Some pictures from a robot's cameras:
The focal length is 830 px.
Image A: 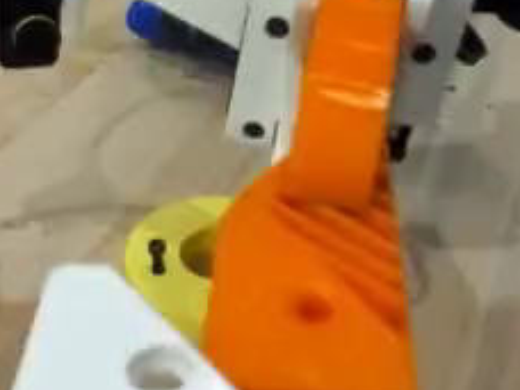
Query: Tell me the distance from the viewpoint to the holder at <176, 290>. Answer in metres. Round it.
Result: approx. 0.38 m
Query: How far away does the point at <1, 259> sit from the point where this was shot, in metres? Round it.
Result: approx. 0.41 m
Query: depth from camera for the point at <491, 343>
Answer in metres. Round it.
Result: approx. 0.38 m
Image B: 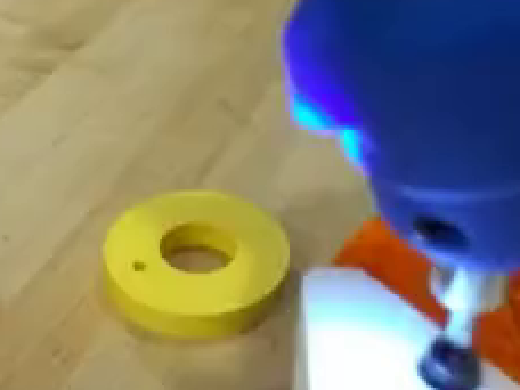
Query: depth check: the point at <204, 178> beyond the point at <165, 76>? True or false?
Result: false
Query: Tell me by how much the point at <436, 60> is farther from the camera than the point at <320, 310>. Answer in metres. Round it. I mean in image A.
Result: approx. 0.10 m
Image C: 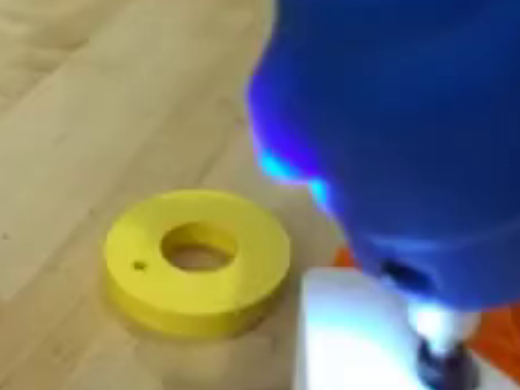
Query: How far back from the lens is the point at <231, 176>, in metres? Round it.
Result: approx. 0.47 m
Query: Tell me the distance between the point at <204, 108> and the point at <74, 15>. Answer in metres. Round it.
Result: approx. 0.16 m
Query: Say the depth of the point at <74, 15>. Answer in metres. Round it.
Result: approx. 0.62 m
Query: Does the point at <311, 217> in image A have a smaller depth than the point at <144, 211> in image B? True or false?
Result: true
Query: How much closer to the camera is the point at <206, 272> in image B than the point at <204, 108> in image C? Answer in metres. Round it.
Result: 0.12 m
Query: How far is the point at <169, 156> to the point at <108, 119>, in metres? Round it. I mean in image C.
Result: approx. 0.05 m
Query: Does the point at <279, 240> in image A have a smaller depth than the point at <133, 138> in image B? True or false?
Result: true
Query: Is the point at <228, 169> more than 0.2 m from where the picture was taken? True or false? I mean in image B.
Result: true
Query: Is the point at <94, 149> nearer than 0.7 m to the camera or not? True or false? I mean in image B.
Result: true
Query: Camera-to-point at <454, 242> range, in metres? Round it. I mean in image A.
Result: approx. 0.44 m
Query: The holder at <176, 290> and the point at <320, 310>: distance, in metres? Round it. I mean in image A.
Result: approx. 0.23 m
